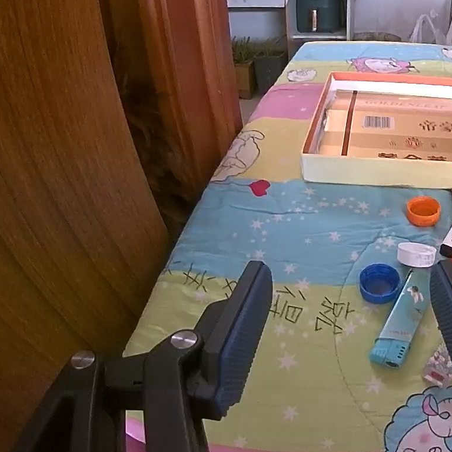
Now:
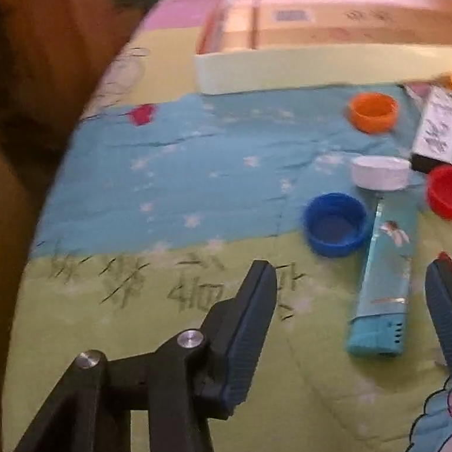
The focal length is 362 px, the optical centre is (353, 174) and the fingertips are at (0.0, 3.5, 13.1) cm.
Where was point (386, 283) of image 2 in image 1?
[402, 323]
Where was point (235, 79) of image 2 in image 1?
[329, 174]
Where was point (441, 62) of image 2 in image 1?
out of view
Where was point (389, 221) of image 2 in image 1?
[413, 286]
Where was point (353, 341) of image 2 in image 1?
[372, 351]
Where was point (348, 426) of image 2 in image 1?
[358, 402]
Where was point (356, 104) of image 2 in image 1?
[412, 204]
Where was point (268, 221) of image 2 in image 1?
[339, 276]
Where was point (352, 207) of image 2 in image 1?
[392, 274]
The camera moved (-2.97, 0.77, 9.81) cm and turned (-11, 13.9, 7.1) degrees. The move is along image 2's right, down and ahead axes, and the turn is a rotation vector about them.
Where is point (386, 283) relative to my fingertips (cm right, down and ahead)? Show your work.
Match in image 1: (402, 323)
Lens distortion: too large to triangulate
Depth by eye ≈ 14.6 cm
Right of the camera = (x - centre x) · depth / focal length = (386 - 353) · 14.6 / 362 = 1.3 cm
Down from the camera = (y - centre y) · depth / focal length = (283 - 174) · 14.6 / 362 = 4.4 cm
From the fingertips = (right, down, depth) - fingertips = (1.3, 4.4, 14.6) - (0.0, 3.5, 13.1) = (1.3, 0.9, 1.5) cm
Between the fingers? maybe
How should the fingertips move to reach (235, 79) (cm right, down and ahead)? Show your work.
Match in image 1: (329, 174)
Lens distortion: too large to triangulate
Depth by eye ≈ 23.5 cm
Right of the camera ≈ -8.1 cm
Down from the camera ≈ -6.6 cm
From the fingertips = (right, down, depth) - fingertips = (-8.1, -6.6, 23.5) - (0.0, 3.5, 13.1) = (-8.1, -10.1, 10.4) cm
Between the fingers? no
